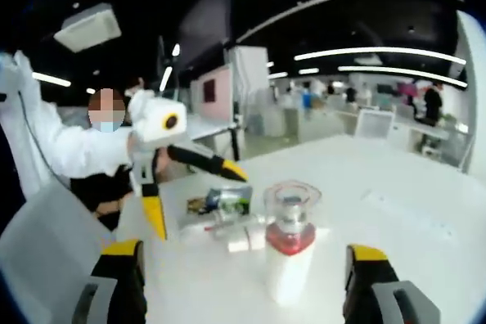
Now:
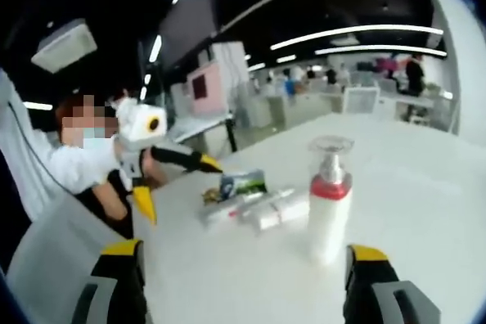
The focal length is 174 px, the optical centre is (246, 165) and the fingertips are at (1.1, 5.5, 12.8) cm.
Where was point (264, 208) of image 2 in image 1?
[237, 231]
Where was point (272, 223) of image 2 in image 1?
[242, 248]
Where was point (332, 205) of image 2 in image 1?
[284, 259]
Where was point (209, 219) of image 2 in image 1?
[185, 230]
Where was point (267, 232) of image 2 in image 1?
[236, 256]
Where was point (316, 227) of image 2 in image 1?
[272, 274]
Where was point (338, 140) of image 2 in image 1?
[305, 189]
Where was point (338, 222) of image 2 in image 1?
[291, 275]
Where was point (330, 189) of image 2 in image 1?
[284, 242]
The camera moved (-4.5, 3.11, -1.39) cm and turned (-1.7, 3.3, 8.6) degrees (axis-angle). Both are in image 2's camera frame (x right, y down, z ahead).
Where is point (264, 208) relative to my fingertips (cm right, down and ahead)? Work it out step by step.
Match in image 1: (237, 231)
Lens distortion: small
Without the rotation = (237, 231) rotated by (1.7, -3.3, -8.6) degrees = (237, 227)
Shift in x = 237 - 264 = -27 px
Pixels from centre = 237 - 246 = -9 px
Depth = (focal length * move right - pixels from centre * move ahead) / shift = (174 * (-4.5) - (-9) * (-1.39)) / (-27) = (-783 - 12.51) / (-27) = -795.51 / (-27) = 29.5 cm
Right of the camera: about 3.2 cm
Down from the camera: about 7.5 cm
Offset = (right, down, depth) - fingertips = (3.2, 7.5, 29.5) - (1.1, 5.5, 12.8) = (2.1, 2.0, 16.7) cm
Would the fingertips close on that exact spot? no
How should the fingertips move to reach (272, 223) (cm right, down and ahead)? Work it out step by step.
Match in image 1: (242, 248)
Lens distortion: small
Without the rotation = (242, 248) rotated by (1.7, -3.3, -8.6) degrees = (244, 242)
Shift in x = 244 - 272 = -28 px
Pixels from centre = 244 - 246 = -2 px
Depth = (focal length * move right - pixels from centre * move ahead) / shift = (174 * (-4.5) - (-2) * (-1.39)) / (-28) = (-783 - 2.78) / (-28) = -785.78 / (-28) = 28.1 cm
Right of the camera: about 4.5 cm
Down from the camera: about 9.9 cm
Offset = (right, down, depth) - fingertips = (4.5, 9.9, 28.1) - (1.1, 5.5, 12.8) = (3.4, 4.4, 15.3) cm
Would the fingertips close on that exact spot? no
